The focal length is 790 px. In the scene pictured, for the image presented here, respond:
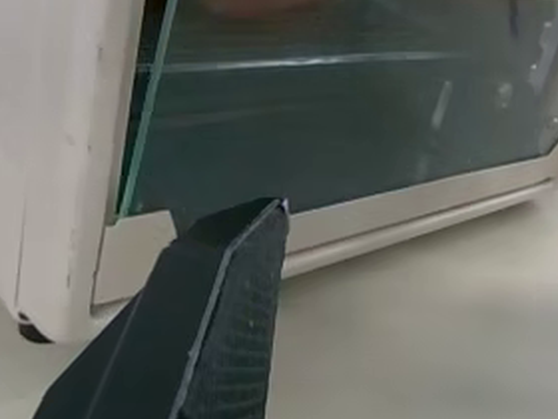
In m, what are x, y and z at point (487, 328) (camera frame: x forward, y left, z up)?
(0.322, -0.087, -0.050)

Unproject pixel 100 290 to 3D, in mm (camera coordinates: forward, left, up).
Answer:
(231, 49, -22)

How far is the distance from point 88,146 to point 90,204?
1.7 centimetres

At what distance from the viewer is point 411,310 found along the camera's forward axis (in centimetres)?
32.3

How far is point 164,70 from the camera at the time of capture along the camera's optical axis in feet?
0.698

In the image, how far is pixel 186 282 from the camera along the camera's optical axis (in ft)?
0.250

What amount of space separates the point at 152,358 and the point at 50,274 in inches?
6.54

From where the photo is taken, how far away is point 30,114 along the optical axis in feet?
0.704

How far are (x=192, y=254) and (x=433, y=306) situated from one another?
0.261 m

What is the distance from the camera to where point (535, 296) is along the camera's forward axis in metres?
0.346

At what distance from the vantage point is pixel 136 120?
21.3 cm

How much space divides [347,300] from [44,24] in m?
0.169

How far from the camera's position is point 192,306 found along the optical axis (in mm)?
73

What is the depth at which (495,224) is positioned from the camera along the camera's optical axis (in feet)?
1.287

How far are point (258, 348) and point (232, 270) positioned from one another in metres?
0.011

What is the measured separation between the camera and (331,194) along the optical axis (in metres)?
0.285

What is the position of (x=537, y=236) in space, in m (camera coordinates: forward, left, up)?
(0.390, -0.132, -0.014)
